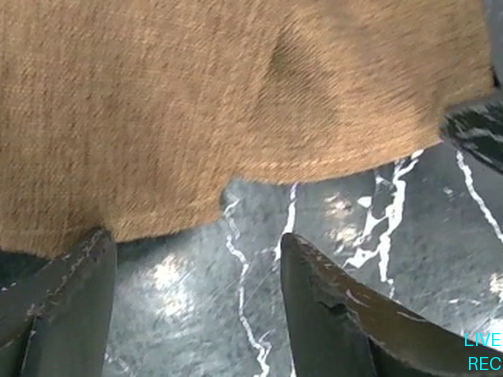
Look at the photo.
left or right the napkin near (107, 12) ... Left.
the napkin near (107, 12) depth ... 14 cm.
